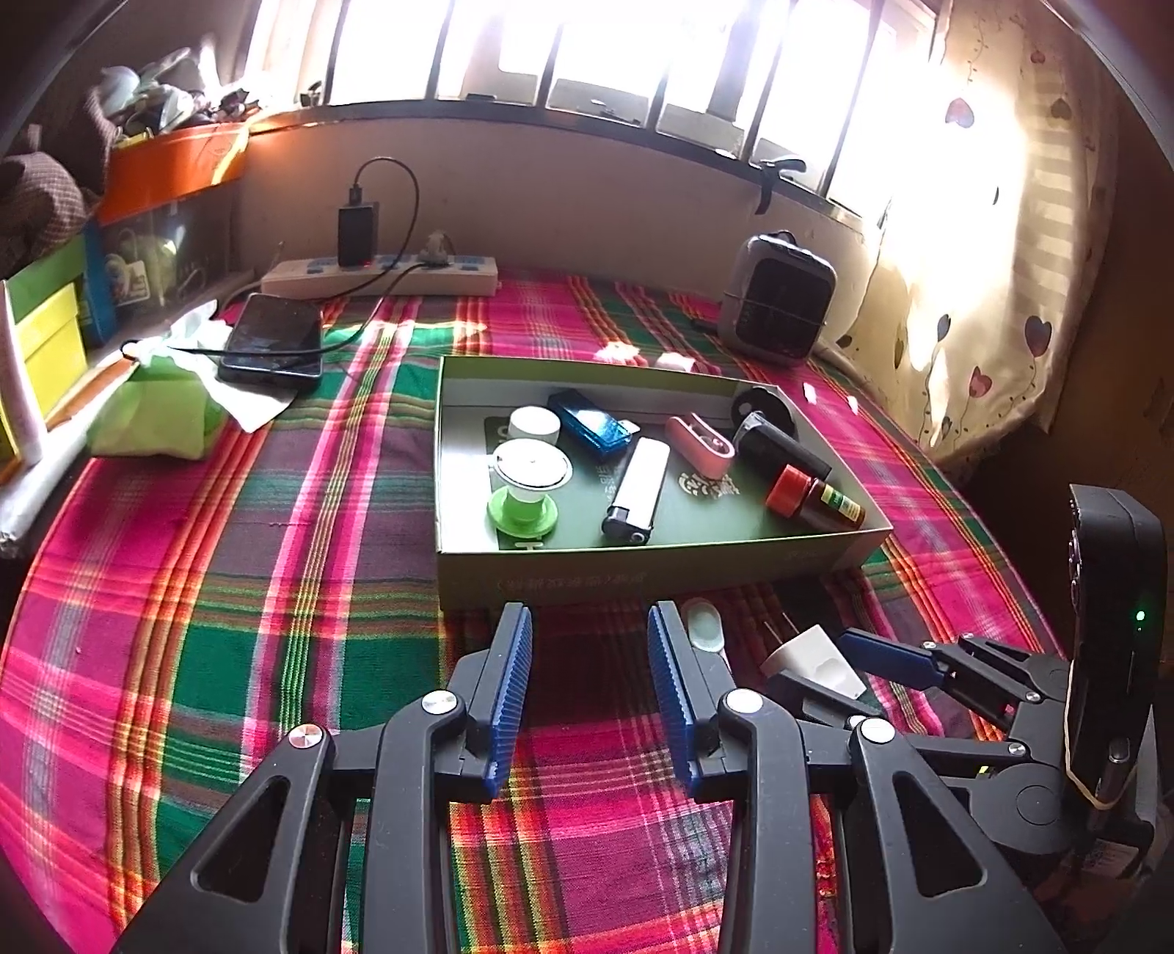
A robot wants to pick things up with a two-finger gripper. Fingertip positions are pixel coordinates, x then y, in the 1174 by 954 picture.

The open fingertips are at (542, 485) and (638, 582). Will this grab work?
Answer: No

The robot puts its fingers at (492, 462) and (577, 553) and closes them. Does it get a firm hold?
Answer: Yes

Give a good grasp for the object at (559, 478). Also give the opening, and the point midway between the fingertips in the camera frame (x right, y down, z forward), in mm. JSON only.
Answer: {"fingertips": [[467, 498], [584, 518]], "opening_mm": 55, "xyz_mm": [-28, 5, 208]}

